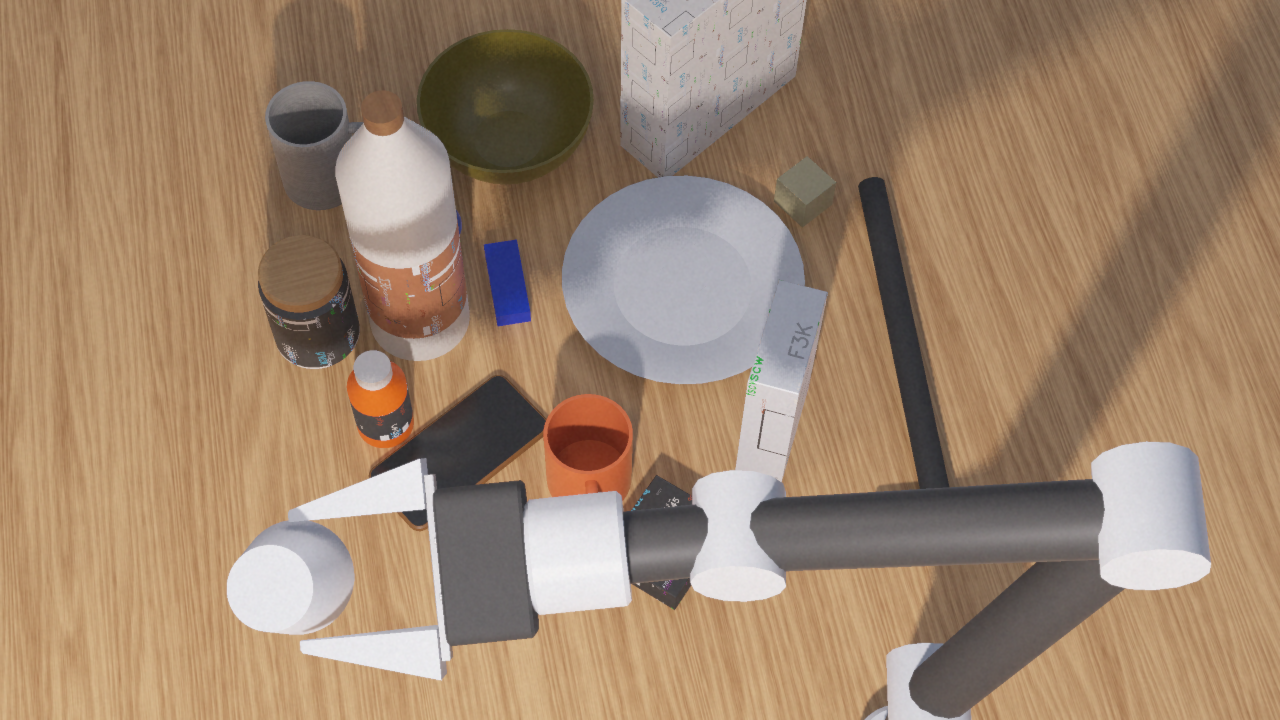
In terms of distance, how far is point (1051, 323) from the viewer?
64.22 inches

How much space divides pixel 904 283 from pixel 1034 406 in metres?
0.156

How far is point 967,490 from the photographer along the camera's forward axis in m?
1.054

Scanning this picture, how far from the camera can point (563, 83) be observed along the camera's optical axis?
1709 mm

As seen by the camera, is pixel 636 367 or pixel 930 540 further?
pixel 636 367

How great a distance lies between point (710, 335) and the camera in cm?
161.6

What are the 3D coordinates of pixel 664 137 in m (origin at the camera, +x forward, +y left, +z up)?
(1.635, -0.022, 0.198)

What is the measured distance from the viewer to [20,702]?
1453 millimetres

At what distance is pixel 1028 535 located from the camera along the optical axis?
40.26 inches

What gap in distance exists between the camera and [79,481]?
5.068 feet

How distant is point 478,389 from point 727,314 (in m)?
0.230

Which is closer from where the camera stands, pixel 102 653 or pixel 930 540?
pixel 930 540

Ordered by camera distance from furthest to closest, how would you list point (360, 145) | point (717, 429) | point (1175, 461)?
point (717, 429)
point (360, 145)
point (1175, 461)

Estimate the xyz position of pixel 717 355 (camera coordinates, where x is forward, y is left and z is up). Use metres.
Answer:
(1.598, -0.067, 0.004)

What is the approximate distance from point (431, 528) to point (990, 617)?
354 mm

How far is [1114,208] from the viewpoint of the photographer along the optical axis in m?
1.690

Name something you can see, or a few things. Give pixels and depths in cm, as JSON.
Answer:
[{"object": "cup", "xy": [291, 579], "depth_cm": 109.9}, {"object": "jar", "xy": [308, 301], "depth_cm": 150.2}]

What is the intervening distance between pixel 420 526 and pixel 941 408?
457mm
